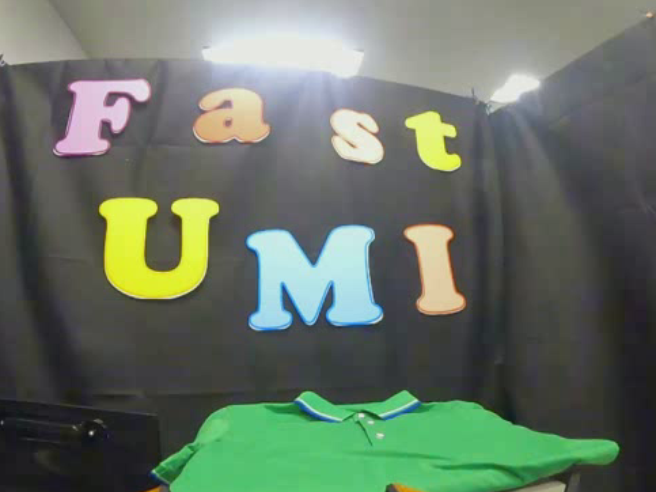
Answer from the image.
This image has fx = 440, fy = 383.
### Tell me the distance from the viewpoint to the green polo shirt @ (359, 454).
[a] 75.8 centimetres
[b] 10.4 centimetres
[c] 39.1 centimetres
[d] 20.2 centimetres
[c]

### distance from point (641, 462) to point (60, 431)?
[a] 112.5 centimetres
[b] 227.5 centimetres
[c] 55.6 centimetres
[a]

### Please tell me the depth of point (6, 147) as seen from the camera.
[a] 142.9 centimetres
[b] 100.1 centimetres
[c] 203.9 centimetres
[b]

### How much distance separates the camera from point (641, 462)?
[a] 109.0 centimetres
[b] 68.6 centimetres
[b]

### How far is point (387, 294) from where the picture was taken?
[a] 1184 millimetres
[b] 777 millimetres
[a]

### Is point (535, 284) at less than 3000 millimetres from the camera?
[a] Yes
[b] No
[a]

